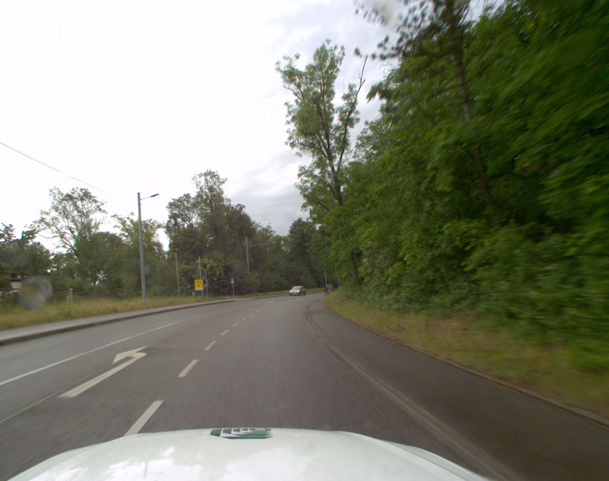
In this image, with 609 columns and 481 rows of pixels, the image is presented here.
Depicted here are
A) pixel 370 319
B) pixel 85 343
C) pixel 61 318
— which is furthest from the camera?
pixel 61 318

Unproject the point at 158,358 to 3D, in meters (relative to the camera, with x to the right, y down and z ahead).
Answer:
(-3.15, 2.49, 7.38)

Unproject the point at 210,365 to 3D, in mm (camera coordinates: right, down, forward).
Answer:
(-1867, 2448, 6979)

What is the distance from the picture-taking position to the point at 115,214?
73.8m

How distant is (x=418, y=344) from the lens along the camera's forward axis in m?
7.95

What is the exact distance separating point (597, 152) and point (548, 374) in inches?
131

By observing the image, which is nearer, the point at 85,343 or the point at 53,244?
the point at 85,343

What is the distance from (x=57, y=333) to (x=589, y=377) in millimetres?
13492

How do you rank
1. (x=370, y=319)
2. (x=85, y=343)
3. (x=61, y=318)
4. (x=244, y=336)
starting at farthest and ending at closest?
(x=61, y=318) → (x=370, y=319) → (x=244, y=336) → (x=85, y=343)

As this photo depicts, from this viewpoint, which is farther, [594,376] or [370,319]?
[370,319]

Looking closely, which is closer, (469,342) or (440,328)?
(469,342)

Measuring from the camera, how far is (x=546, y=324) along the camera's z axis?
19.6ft

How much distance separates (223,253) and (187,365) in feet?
167

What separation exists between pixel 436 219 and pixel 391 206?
9.93 ft

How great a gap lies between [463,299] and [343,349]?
2896 mm

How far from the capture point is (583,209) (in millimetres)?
6674

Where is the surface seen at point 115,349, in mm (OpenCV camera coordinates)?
(-4781, 2684, 8480)

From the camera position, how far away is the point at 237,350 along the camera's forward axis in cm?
871

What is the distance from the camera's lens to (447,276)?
399 inches

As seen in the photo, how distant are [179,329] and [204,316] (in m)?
6.21

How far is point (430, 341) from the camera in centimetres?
753

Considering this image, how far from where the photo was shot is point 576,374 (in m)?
4.35

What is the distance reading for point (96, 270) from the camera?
29.3 metres
